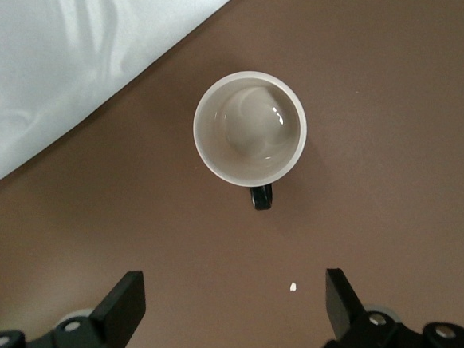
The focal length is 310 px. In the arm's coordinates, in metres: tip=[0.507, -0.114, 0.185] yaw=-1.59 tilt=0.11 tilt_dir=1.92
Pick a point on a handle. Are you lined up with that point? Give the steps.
Handle: pixel (260, 194)
Where the gripper would land: (260, 195)
Offset right in the picture ≈ 0.000 m
Offset up in the picture ≈ 0.001 m
Picture right, in the arm's axes = (cos(yaw), sin(yaw)) = (cos(-1.59), sin(-1.59)) = (-0.019, -1.000)
Picture up, in the arm's axes = (-sin(yaw), cos(yaw)) = (1.000, -0.019)
Move = offset right * picture right + offset up * picture up = 0.000 * (-0.019, -1.000) + 0.001 * (1.000, -0.019) = (0.001, 0.000) m
New position = tip + move = (0.507, -0.114) + (0.001, 0.000) = (0.508, -0.114) m
Length of the move = sqrt(0.001^2 + 0.000^2) = 0.001 m
Lined up (within 0.02 m)? 0.001 < 0.02, so yes
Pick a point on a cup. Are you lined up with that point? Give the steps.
Cup: pixel (249, 130)
Where the gripper would land: (260, 195)
Offset right in the picture ≈ -0.013 m
Offset up in the picture ≈ 0.066 m
Picture right, in the arm's axes = (cos(yaw), sin(yaw)) = (cos(-1.59), sin(-1.59)) = (-0.019, -1.000)
Picture up, in the arm's axes = (-sin(yaw), cos(yaw)) = (1.000, -0.019)
Move = offset right * picture right + offset up * picture up = -0.013 * (-0.019, -1.000) + 0.066 * (1.000, -0.019) = (0.066, 0.012) m
New position = tip + move = (0.507, -0.114) + (0.066, 0.012) = (0.573, -0.102) m
Length of the move = sqrt(0.066^2 + 0.012^2) = 0.067 m
Lined up (within 0.02 m)? 0.067 >= 0.02, so no
